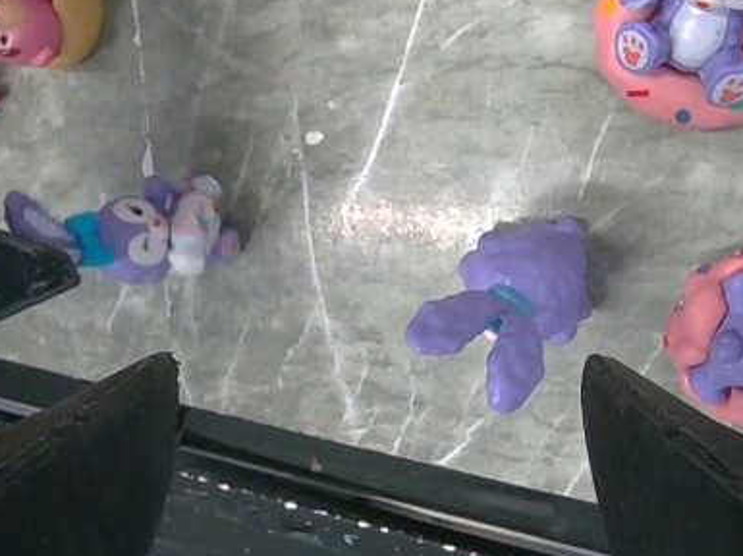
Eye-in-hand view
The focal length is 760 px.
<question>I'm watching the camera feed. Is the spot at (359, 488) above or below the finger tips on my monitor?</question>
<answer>below</answer>
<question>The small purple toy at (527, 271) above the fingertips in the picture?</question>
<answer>yes</answer>
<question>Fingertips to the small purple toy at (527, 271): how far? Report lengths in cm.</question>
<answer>8.7cm</answer>
